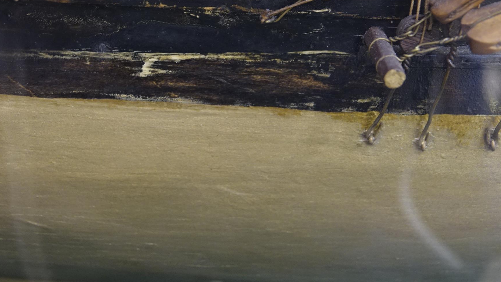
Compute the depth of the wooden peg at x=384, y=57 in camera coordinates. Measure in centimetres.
23 centimetres
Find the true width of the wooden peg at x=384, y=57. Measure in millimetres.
7 millimetres
